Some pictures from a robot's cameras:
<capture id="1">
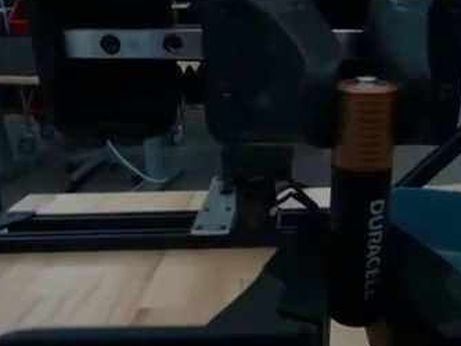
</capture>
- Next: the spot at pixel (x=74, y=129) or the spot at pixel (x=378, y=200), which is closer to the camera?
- The spot at pixel (x=378, y=200)
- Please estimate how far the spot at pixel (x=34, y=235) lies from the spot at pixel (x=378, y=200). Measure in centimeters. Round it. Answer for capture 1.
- About 63 centimetres
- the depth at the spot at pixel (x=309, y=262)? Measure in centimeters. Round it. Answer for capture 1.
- About 8 centimetres
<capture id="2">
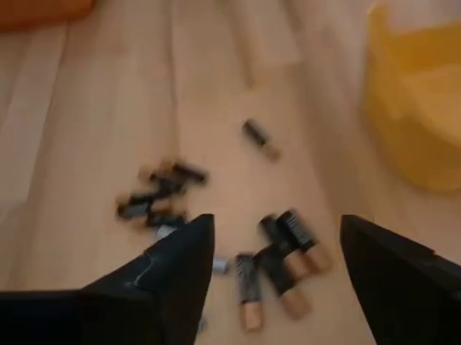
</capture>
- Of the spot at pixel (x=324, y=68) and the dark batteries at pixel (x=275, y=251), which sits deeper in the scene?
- The spot at pixel (x=324, y=68)
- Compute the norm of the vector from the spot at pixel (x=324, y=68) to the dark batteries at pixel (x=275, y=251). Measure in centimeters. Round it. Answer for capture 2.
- About 20 centimetres
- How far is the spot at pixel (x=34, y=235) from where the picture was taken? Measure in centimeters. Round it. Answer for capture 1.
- About 64 centimetres
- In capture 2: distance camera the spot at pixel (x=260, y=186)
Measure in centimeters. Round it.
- About 25 centimetres
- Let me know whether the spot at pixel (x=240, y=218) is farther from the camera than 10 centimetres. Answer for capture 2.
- Yes
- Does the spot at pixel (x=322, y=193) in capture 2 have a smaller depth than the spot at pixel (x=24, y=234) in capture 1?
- Yes
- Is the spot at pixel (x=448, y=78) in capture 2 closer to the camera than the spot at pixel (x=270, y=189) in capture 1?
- Yes
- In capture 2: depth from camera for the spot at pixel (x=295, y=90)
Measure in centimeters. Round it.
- About 30 centimetres
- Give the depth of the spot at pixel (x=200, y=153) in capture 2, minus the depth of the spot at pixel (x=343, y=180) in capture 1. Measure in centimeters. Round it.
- 20 centimetres
